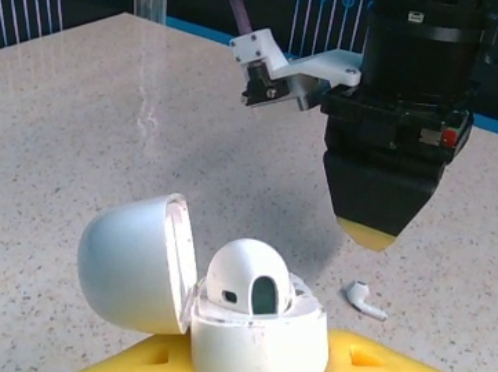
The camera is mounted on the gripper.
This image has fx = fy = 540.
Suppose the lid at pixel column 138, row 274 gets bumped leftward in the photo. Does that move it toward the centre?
no
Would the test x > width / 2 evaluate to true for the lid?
no
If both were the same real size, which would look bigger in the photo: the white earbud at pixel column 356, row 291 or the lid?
the lid
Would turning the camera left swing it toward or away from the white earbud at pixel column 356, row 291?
away from
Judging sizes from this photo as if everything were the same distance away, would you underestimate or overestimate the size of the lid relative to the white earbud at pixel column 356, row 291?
overestimate
